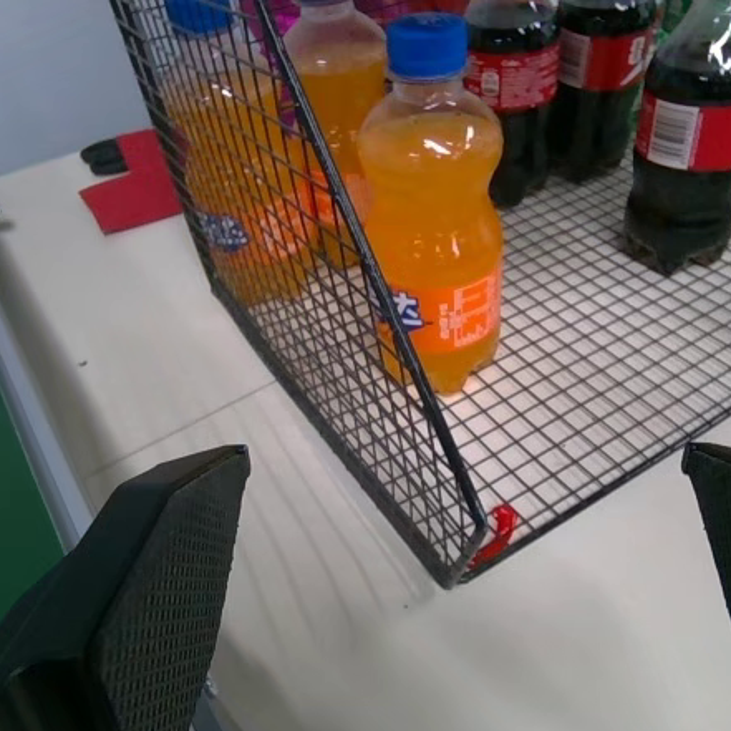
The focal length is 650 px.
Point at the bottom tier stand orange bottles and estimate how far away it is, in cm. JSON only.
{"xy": [431, 208], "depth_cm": 25.2}
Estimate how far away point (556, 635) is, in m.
0.23
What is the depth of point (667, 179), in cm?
33.6
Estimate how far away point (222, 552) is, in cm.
9.3
